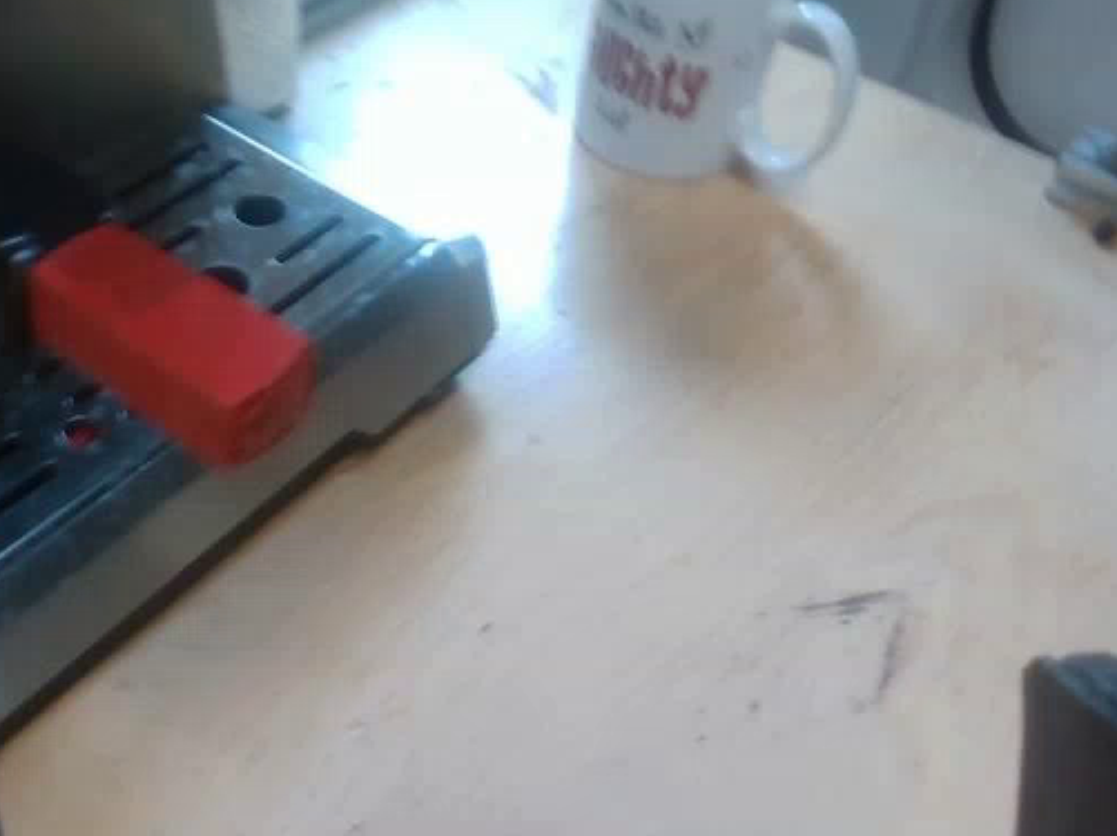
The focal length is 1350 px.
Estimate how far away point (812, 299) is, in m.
0.53
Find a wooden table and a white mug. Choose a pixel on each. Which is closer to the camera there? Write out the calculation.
Wooden table: pixel (698, 565), depth ≈ 43.4 cm
White mug: pixel (703, 34), depth ≈ 53.8 cm
Compare the depths: 43.4 < 53.8
Closer: wooden table
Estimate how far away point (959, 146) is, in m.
0.62
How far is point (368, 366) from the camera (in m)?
0.42
